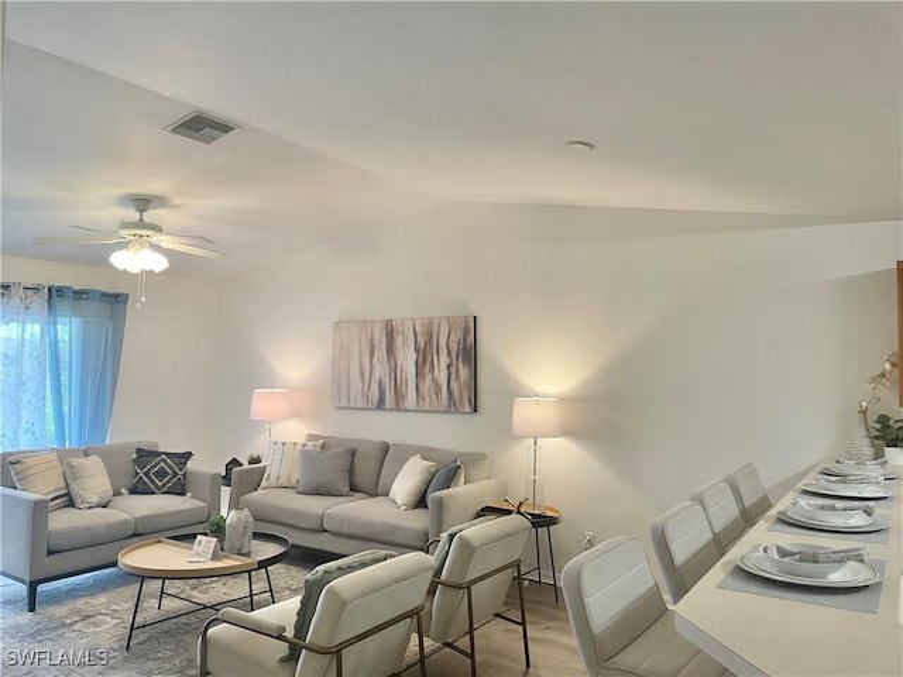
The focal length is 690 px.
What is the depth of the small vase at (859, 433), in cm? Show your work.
Edges: (861, 412), (861, 461)
True size ≈ 25.3 cm
Size in the image = 461 − 412 = 49 px
Depth = focal length × true size / size in the image = 690 × 25.3 / 49 = 356.3 cm
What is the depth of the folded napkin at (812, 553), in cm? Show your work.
Edges: (759, 551), (866, 556)
True size ≈ 26.8 cm
Size in the image = √((866 − 759)² + (556 − 551)²) = 107 px
Depth = focal length × true size / size in the image = 690 × 26.8 / 107 = 172.8 cm
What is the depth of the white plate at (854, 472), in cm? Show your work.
Edges: (820, 470), (898, 475)
True size ≈ 34.7 cm
Size in the image = √((898 − 820)² + (475 − 470)²) = 78 px
Depth = focal length × true size / size in the image = 690 × 34.7 / 78 = 307.0 cm
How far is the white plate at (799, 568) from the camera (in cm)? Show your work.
Edges: (749, 558), (845, 564)
True size ≈ 22.4 cm
Size in the image = √((845 − 749)² + (564 − 558)²) = 96 px
Depth = focal length × true size / size in the image = 690 × 22.4 / 96 = 161.0 cm
